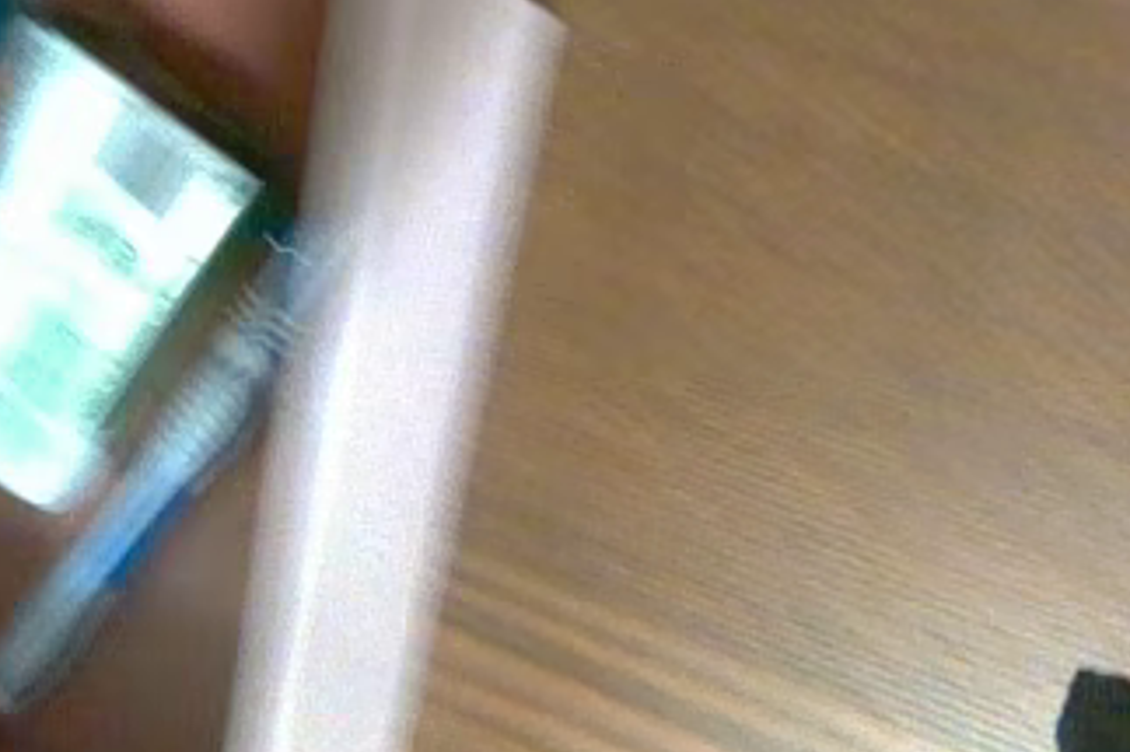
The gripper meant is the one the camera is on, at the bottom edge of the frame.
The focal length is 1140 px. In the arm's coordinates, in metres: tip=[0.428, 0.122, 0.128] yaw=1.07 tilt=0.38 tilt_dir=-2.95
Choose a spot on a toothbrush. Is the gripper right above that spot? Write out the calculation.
Toothbrush: at (218, 407)
Where the gripper would land: (626, 416)
Offset right in the image ~ -0.085 m
Offset up in the image ~ -0.002 m
Image right, in the arm's axes = (cos(yaw), sin(yaw)) = (cos(1.07), sin(1.07)) = (0.480, 0.877)
Image up, in the arm's axes = (-sin(yaw), cos(yaw)) = (-0.877, 0.480)
Move = offset right * image right + offset up * image up = -0.085 * (0.480, 0.877) + (-0.002) * (-0.877, 0.480) = (-0.039, -0.076) m
Goal = tip + move = (0.428, 0.122) + (-0.039, -0.076) = (0.389, 0.046) m
Distance to move = sqrt((-0.039)**2 + (-0.076)**2) = 0.085 m
Lined up (within 0.02 m)? 0.085 >= 0.02, so no
